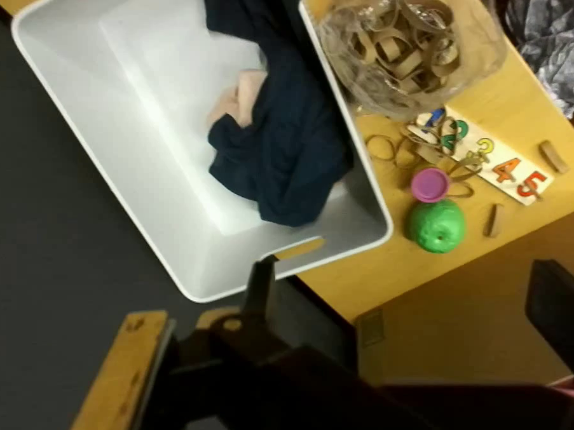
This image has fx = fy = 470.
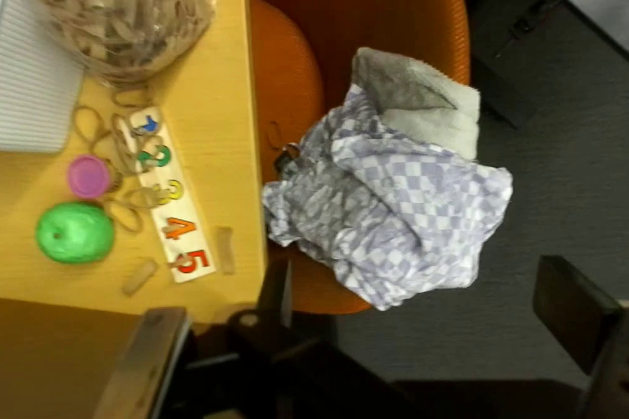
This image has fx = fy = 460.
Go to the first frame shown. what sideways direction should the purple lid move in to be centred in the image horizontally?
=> left
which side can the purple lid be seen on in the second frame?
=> left
